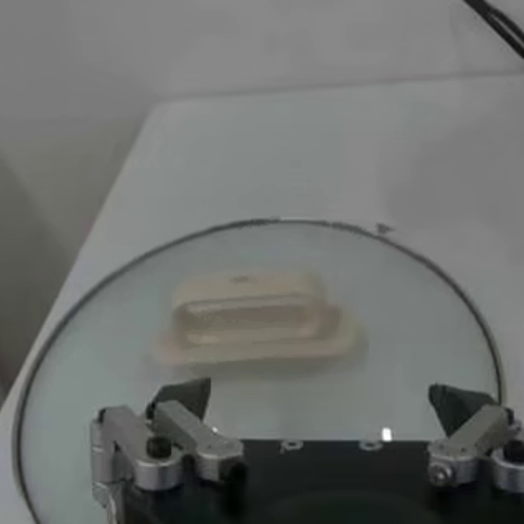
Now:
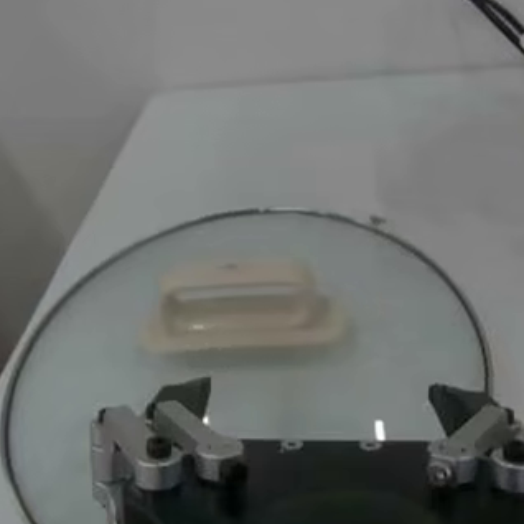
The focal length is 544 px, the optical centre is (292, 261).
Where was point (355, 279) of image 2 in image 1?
[363, 288]
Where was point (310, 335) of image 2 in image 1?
[322, 345]
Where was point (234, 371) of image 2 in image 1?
[245, 382]
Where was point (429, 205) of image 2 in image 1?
[435, 213]
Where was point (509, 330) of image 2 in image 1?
[519, 338]
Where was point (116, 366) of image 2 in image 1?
[127, 377]
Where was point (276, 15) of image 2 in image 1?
[279, 25]
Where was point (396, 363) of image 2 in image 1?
[407, 372]
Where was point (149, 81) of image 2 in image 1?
[152, 91]
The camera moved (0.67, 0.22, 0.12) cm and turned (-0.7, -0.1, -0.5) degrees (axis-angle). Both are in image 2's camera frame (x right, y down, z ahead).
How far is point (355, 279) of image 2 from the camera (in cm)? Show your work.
In image 1: (363, 288)
Lens distortion: small
Without the rotation = (363, 288) rotated by (0.7, 0.1, 0.5) degrees = (364, 282)
Shift in x = 364 - 355 = 9 px, too small to triangulate
Depth ≈ 37.5 cm
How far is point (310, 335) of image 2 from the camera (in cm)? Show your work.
In image 1: (322, 345)
Lens distortion: small
Without the rotation = (322, 345) rotated by (0.7, 0.1, 0.5) degrees = (322, 338)
Shift in x = 322 - 310 = 12 px
Pixels from centre = 322 - 292 = 30 px
Depth = (focal length · move right - pixels from centre · move ahead) / shift = (544 · 0.67 - 30 · 0.12) / 12 = (364.48 - 3.6) / 12 = 360.88 / 12 = 30.1 cm
